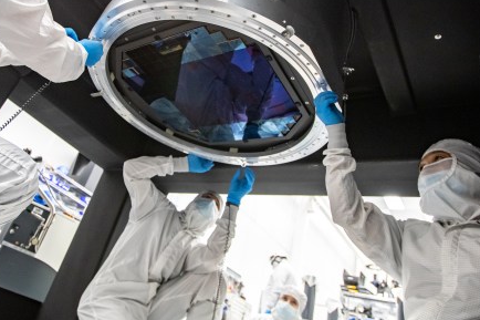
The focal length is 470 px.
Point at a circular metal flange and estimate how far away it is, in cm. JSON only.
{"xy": [222, 20], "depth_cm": 142.4}
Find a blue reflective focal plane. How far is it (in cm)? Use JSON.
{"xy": [210, 86], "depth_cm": 173.3}
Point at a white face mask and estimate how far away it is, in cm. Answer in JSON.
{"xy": [456, 192], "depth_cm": 143.4}
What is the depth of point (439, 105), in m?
1.89
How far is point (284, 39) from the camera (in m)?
1.41
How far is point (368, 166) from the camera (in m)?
1.91
